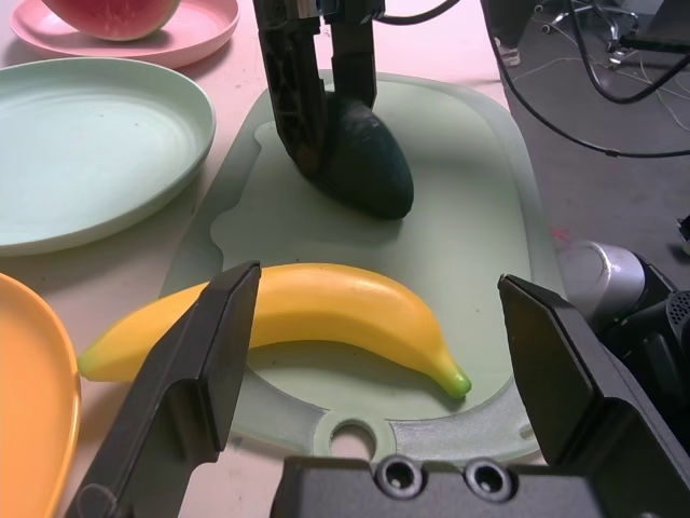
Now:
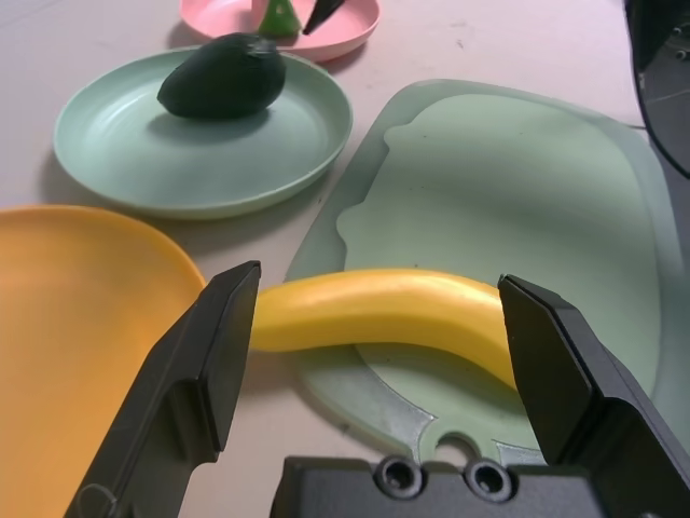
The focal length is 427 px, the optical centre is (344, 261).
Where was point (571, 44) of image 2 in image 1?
[432, 25]
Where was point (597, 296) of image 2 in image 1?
[474, 258]
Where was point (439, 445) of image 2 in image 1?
[334, 436]
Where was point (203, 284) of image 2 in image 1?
[56, 321]
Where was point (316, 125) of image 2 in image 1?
[181, 132]
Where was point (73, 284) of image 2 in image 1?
out of view
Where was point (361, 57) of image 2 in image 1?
[227, 58]
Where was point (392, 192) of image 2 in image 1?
[268, 190]
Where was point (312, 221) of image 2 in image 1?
[183, 233]
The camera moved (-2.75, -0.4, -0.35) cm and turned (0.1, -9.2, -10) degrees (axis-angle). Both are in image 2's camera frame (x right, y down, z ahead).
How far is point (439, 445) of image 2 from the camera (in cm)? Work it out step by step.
Match in image 1: (334, 436)
Lens distortion: small
Corrected for the turn = (334, 436) rotated by (-0.1, 9.2, 10) degrees = (372, 439)
Disparity in x = 372 - 439 = -67 px
Pixels from centre = 372 - 344 = 28 px
Depth = (focal length · move right - pixels from centre · move ahead) / disparity = (427 · (-2.75) - 28 · (-0.35)) / (-67) = (-1174.25 - (-9.8)) / (-67) = -1164.45 / (-67) = 17.4 cm
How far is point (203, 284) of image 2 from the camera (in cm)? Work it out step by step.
Match in image 1: (56, 321)
Lens distortion: small
Corrected for the turn = (56, 321) rotated by (-0.1, 9.2, 10) degrees = (141, 276)
Disparity in x = 141 - 203 = -62 px
Pixels from centre = 141 - 344 = -203 px
Depth = (focal length · move right - pixels from centre · move ahead) / disparity = (427 · (-2.75) - (-203) · (-0.35)) / (-62) = (-1174.25 - 71.05) / (-62) = -1245.3 / (-62) = 20.1 cm
